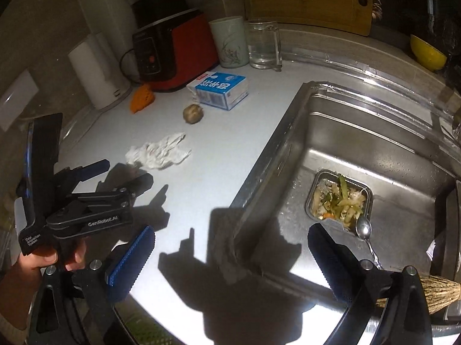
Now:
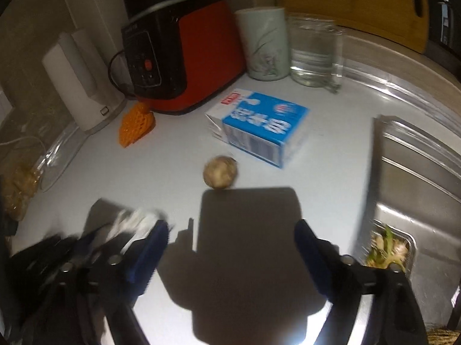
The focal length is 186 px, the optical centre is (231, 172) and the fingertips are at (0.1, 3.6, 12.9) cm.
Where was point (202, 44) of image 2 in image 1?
[187, 45]
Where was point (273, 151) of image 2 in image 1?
[221, 99]
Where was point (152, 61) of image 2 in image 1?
[155, 57]
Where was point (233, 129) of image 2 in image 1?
[201, 91]
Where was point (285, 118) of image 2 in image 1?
[229, 82]
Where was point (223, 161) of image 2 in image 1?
[194, 106]
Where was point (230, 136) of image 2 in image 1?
[200, 96]
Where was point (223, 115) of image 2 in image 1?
[196, 85]
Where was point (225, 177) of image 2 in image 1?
[194, 113]
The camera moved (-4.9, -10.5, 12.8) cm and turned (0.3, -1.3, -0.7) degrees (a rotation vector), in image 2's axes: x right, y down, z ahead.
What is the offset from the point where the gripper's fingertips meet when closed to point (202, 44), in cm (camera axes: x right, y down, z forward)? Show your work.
Match in image 1: (187, 45)
Lens distortion: too large to triangulate
Estimated depth ≈ 23.3 cm
Right of the camera ≈ -4.4 cm
Down from the camera ≈ -19.6 cm
From the fingertips = (right, down, depth) - fingertips = (-4.4, -19.6, 23.3) - (0.1, 3.6, 12.9) = (-4.5, -23.2, 10.4) cm
Between the fingers? no
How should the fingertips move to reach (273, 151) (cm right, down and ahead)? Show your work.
Match in image 1: (221, 99)
Lens distortion: too large to triangulate
Estimated depth ≈ 17.7 cm
Right of the camera = (x - centre x) * depth / focal length = (273 - 231) * 17.7 / 186 = 4.0 cm
Down from the camera = (y - centre y) * depth / focal length = (151 - 172) * 17.7 / 186 = -2.0 cm
From the fingertips = (right, down, depth) - fingertips = (4.0, -2.0, 17.7) - (0.1, 3.6, 12.9) = (3.9, -5.6, 4.8) cm
Between the fingers? no
